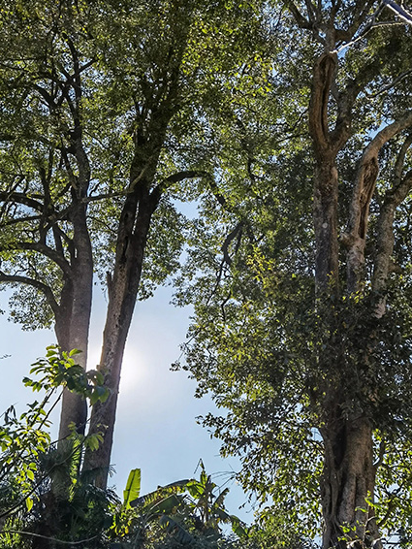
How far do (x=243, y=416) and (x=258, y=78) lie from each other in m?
7.20

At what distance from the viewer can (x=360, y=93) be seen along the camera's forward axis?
13.8 metres

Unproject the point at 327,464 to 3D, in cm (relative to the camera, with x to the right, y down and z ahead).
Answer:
(176, 276, 947)

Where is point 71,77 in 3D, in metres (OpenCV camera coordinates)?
(-2.86, -4.19, 14.20)

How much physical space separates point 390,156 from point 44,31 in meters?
7.61

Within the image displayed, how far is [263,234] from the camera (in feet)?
45.3

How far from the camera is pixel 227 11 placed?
1288cm

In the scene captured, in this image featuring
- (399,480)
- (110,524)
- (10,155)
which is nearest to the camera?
(110,524)

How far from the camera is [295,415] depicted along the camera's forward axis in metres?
9.81

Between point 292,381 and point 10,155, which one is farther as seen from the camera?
point 10,155

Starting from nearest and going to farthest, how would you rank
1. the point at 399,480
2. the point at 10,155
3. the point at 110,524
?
1. the point at 110,524
2. the point at 399,480
3. the point at 10,155

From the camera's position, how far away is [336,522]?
29.7ft

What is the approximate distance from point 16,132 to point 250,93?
476 centimetres

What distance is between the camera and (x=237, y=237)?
15.3 m

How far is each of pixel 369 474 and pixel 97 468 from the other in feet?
13.3

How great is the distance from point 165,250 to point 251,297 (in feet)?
19.9

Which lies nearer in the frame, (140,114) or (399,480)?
(399,480)

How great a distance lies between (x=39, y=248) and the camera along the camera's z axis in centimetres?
1447

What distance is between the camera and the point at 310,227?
13048 millimetres

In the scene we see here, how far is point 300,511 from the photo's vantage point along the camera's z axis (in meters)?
10.1

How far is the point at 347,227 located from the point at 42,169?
653 cm

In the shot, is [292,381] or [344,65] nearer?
[292,381]

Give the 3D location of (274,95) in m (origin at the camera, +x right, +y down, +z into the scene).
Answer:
(1.44, -3.74, 13.92)
